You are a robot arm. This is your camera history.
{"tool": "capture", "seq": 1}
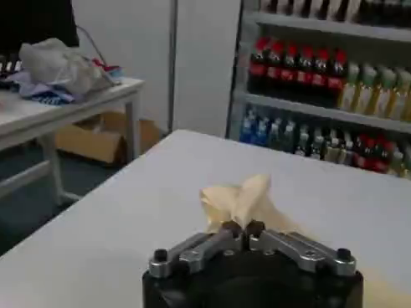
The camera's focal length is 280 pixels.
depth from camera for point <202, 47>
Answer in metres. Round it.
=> about 2.0 meters
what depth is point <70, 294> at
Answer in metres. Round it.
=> about 0.3 meters
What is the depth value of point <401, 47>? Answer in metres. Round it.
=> about 1.3 meters
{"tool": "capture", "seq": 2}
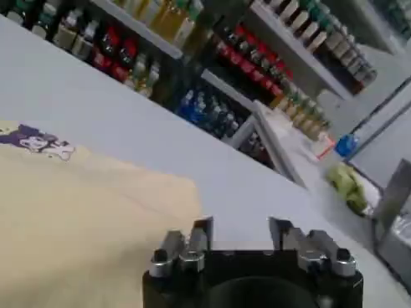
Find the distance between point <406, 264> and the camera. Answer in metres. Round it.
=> about 0.8 meters
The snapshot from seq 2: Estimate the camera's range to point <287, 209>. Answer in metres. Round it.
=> about 0.6 meters
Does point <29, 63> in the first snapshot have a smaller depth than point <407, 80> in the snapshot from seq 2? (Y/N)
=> Y
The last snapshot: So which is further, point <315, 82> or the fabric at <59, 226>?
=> point <315, 82>
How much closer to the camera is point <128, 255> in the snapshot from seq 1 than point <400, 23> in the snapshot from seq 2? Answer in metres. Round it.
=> 1.1 meters
